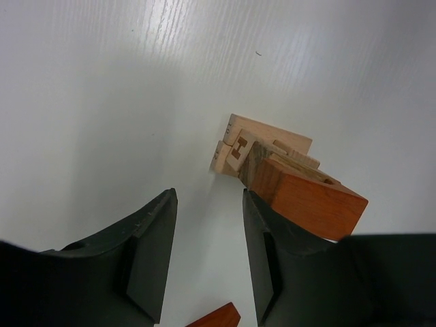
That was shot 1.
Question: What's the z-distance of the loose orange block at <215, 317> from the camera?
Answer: About 28.6cm from the camera.

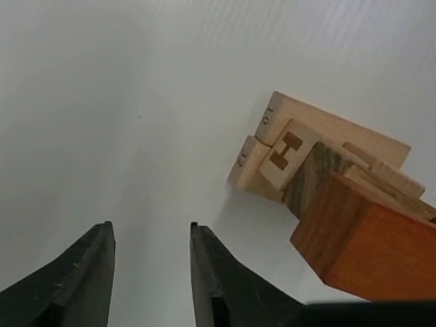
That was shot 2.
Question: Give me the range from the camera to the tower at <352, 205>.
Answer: Its depth is about 14.7cm.

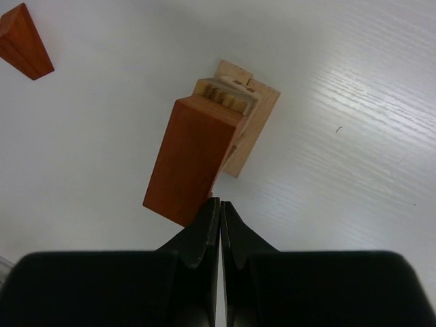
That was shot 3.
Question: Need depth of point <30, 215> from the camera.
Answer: I'd say 31.4cm.

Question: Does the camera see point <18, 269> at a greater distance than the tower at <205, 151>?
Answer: no

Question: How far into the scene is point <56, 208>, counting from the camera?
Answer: Approximately 29.9cm.

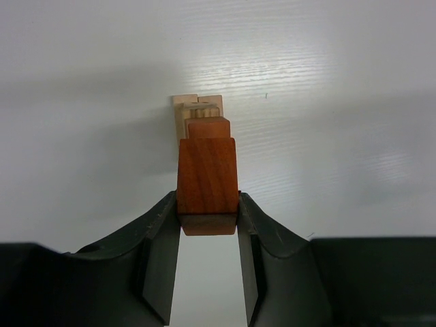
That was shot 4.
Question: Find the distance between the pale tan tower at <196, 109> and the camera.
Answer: Depth: 21.3cm.

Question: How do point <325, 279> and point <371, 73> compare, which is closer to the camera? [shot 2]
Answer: It looks like point <325, 279> is nearer.

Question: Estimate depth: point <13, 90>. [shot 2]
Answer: Depth: 20.0cm.

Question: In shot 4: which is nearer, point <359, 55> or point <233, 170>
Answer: The nearer one is point <233, 170>.

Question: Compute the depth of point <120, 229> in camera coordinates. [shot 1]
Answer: 9.1cm from the camera.

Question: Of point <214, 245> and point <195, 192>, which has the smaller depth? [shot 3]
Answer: Point <214, 245> is closer.

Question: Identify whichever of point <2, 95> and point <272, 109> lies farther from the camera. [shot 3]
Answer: I think point <2, 95>.

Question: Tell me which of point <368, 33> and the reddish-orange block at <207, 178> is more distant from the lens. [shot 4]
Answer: Probably point <368, 33>.

